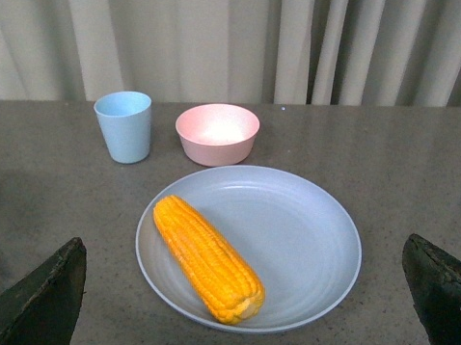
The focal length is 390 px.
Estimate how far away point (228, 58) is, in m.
0.649
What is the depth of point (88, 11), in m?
0.615
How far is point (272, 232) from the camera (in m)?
0.423
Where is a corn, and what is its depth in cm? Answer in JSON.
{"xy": [225, 281], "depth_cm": 31.8}
